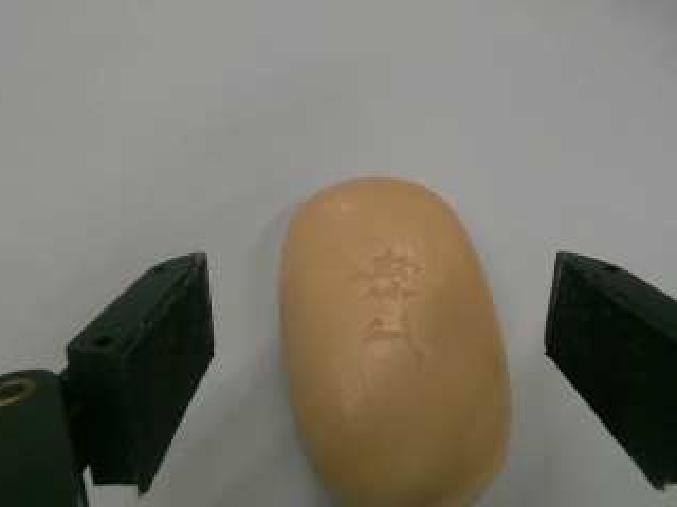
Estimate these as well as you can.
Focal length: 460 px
| deeper object, pixel 546,243 vs pixel 316,322 | pixel 546,243 |
| viewer distance to the tabletop at 96,127 (m) | 0.173 |
| range to pixel 119,189 (m) | 0.162 |
